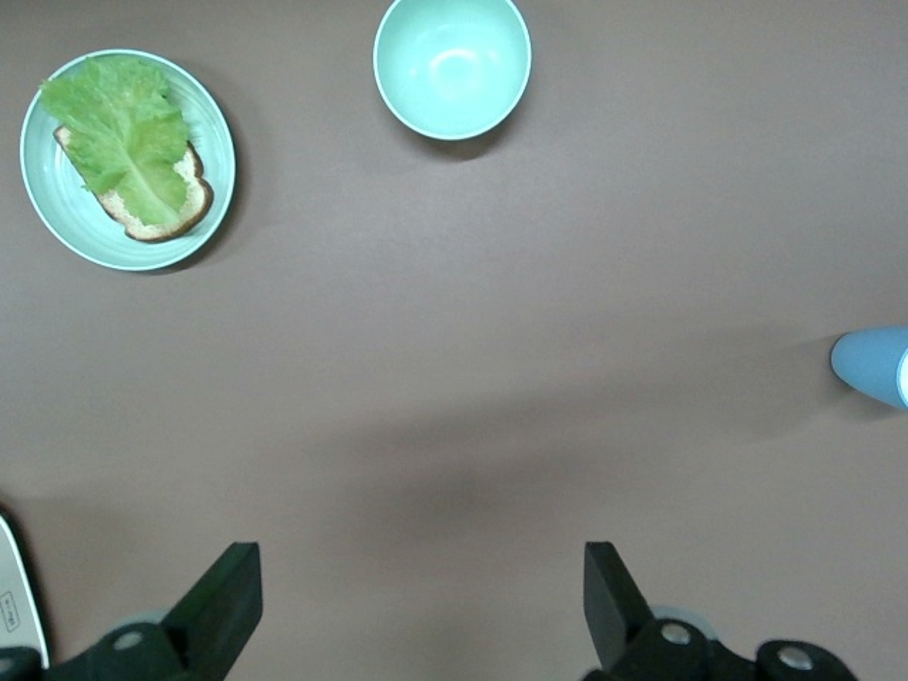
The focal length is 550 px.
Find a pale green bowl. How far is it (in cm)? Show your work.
Location: (451, 60)
Edges: (375, 70), (529, 70)
Apparent size = 529 - 375 = 154 px
Physical size ≈ 13.3 cm
Distance from the camera = focal length * physical size / apparent size = 550 * 13.3 / 154 = 47.5 cm
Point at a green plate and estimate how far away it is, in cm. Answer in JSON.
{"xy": [71, 212], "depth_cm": 52.0}
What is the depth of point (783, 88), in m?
0.507
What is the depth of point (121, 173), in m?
0.492
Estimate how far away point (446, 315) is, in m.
0.538
